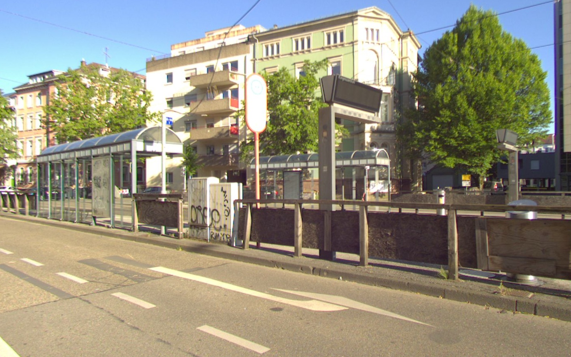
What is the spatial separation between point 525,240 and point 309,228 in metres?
3.51

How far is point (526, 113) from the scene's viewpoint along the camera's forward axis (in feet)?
90.9

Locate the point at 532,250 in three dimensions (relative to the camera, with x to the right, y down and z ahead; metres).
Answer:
(3.01, 0.85, 4.83)

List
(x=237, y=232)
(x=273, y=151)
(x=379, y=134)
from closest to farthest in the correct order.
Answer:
(x=237, y=232)
(x=379, y=134)
(x=273, y=151)

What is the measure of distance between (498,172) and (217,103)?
49852mm

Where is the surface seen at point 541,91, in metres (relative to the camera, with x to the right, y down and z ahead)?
(19.43, -6.38, 30.13)

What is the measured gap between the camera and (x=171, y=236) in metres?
10.4

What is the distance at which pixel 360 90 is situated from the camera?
25.1ft

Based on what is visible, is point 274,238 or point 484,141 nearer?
point 274,238

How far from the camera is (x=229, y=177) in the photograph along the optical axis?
151 ft

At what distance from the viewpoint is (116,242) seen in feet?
34.8

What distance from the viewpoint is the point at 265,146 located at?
40102mm

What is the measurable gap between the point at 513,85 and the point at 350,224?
88.7 feet

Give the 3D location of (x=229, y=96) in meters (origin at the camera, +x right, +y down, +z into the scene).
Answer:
(-5.73, -8.31, 42.57)

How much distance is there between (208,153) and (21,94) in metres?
36.8

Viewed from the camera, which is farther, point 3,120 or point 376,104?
point 3,120

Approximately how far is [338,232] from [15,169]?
69.1 metres

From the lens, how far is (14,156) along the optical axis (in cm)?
5693

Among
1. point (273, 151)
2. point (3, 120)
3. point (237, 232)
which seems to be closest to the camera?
point (237, 232)

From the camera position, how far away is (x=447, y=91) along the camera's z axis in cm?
2995

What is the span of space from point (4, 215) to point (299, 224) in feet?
60.2

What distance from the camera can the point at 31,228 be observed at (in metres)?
14.7

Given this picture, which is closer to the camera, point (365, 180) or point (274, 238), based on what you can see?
point (274, 238)
